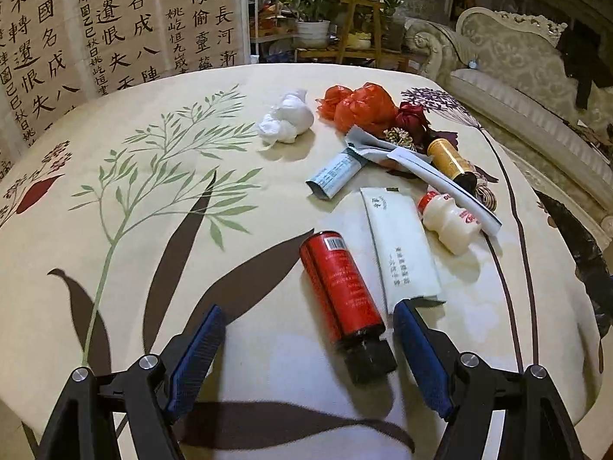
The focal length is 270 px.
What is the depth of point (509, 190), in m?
0.191
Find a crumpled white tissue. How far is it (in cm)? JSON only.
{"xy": [285, 119], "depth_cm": 19.9}
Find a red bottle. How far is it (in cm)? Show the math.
Pixel: (342, 290)
Edge pixels: (326, 315), (371, 295)
Apparent size = √((371 − 326)² + (315 − 295)²) = 49 px
True size ≈ 2.2 cm
Distance from the camera = focal length × true size ÷ apparent size = 270 × 2.2 ÷ 49 = 12.1 cm
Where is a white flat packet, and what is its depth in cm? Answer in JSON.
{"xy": [404, 247], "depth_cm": 14.0}
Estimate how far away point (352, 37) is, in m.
0.957
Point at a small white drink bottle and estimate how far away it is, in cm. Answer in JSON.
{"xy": [450, 221], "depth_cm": 14.0}
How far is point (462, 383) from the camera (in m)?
0.064
